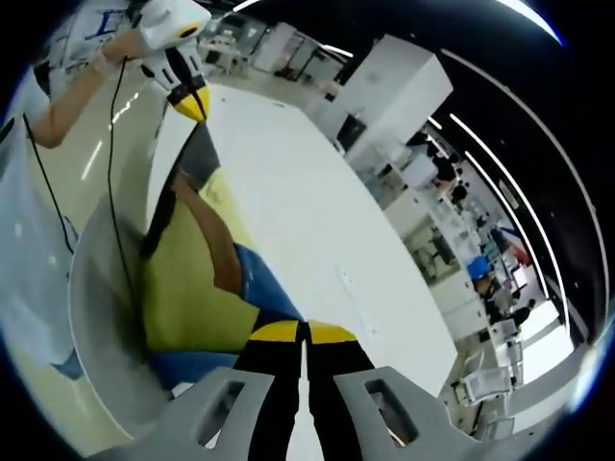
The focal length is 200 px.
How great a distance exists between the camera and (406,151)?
7.651ft

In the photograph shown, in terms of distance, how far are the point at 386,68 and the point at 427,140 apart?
239.0cm

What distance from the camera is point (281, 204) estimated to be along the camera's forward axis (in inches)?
29.10

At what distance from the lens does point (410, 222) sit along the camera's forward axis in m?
2.247

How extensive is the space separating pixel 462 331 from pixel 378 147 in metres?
2.728

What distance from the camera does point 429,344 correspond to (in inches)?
26.89

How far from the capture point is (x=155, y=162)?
1.740ft

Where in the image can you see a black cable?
(110, 193)

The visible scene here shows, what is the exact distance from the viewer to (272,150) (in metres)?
0.954

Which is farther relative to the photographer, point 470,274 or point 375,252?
point 470,274

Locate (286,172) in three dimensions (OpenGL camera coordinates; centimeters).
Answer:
(-7.6, 26.4, -89.2)

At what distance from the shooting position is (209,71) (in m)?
3.511

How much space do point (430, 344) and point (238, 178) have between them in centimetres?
107.9

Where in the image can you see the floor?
(58, 163)

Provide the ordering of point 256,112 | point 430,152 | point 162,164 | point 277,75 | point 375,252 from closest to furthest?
1. point 162,164
2. point 375,252
3. point 256,112
4. point 430,152
5. point 277,75

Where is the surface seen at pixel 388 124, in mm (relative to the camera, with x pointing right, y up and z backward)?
(1233, 1546, -2483)

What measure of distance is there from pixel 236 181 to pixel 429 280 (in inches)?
124.88

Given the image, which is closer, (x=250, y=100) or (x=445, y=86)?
(x=250, y=100)

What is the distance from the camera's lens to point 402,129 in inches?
104.36
